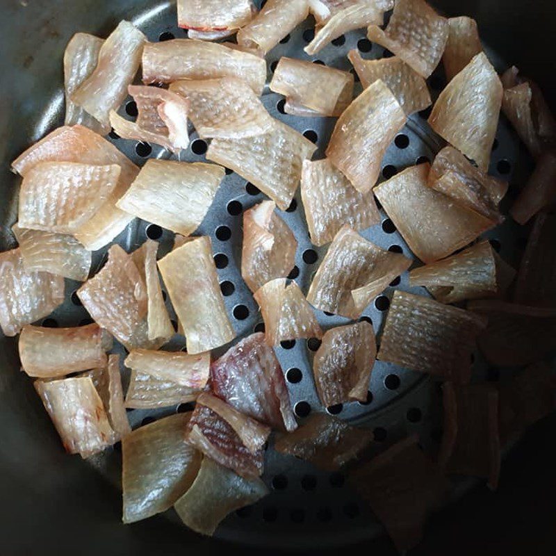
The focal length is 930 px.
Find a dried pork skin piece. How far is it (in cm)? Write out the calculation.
Location: (85, 154)
Endpoints: (55, 131), (121, 231)
Span in the image = sqrt((121 - 55)^2 + (231 - 131)^2) = 120 px
Actual span ≈ 4.3 cm
Distance = focal length * actual span / span in the image = 930 * 4.3 / 120 = 33.3 cm
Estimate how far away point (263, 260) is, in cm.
33.1
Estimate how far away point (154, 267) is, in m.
0.330
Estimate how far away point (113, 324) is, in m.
0.330
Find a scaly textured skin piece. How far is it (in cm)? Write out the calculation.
Location: (201, 62)
Endpoints: (142, 58), (265, 68)
Span in the image = sqrt((265 - 142)^2 + (68 - 58)^2) = 123 px
Actual span ≈ 4.4 cm
Distance = focal length * actual span / span in the image = 930 * 4.4 / 123 = 33.3 cm
